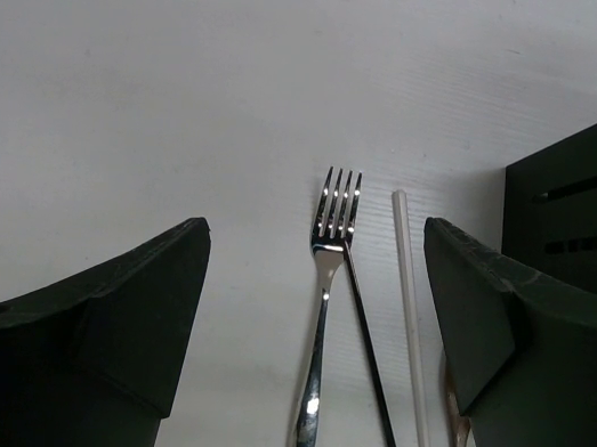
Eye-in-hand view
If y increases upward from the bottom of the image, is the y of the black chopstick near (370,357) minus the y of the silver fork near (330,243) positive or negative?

negative

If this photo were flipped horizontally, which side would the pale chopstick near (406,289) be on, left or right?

left

